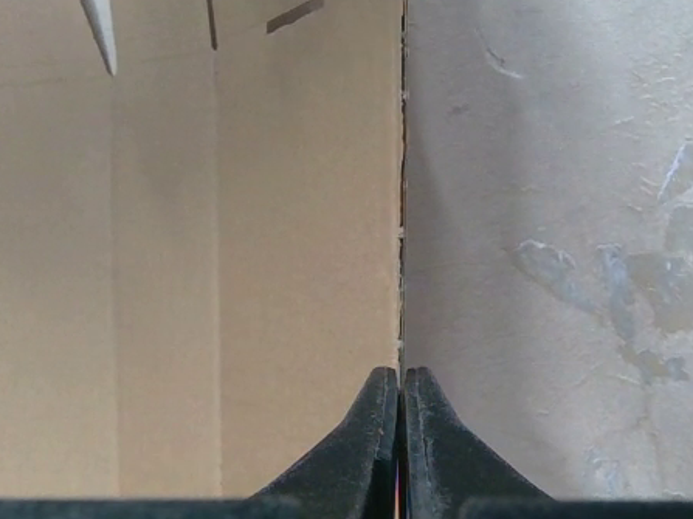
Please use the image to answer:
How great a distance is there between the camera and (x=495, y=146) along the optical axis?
0.763 ft

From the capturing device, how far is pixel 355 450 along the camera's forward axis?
0.307ft

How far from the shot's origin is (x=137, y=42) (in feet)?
0.884

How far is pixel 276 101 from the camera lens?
0.770 ft

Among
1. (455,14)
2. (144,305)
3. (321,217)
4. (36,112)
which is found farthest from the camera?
(36,112)

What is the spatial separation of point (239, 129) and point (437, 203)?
0.075m

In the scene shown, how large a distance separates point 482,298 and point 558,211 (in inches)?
1.54

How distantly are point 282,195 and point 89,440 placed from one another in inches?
4.88

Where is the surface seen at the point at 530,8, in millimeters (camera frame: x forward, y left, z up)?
(232, -63, 86)

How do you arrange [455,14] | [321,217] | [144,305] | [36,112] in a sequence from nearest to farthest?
[321,217] → [455,14] → [144,305] → [36,112]

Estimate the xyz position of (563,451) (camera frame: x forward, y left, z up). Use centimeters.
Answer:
(22.0, -7.4, -6.6)

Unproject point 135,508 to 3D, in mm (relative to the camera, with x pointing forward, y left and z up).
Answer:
(34, 11, -13)

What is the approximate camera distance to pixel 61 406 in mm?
268

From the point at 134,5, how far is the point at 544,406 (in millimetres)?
214

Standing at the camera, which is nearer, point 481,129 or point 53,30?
point 481,129

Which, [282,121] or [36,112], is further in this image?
[36,112]

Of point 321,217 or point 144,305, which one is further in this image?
point 144,305

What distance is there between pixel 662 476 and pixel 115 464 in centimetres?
19.9

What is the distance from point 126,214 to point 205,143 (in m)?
0.042

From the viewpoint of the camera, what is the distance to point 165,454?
0.255 m

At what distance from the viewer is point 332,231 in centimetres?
21.4

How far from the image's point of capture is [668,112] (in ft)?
0.712

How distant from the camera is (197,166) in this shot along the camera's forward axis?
25.8 centimetres
